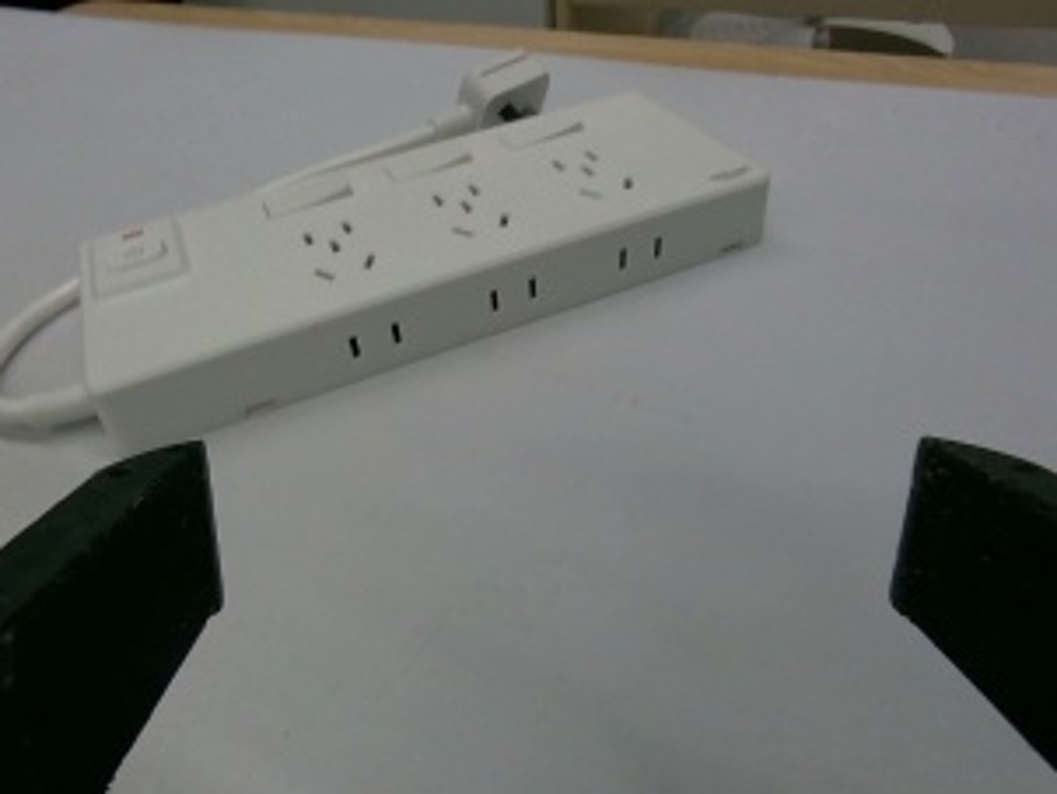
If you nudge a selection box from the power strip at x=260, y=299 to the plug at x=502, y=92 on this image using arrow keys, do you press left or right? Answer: Right
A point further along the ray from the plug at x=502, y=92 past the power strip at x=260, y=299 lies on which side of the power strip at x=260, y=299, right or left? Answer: Left
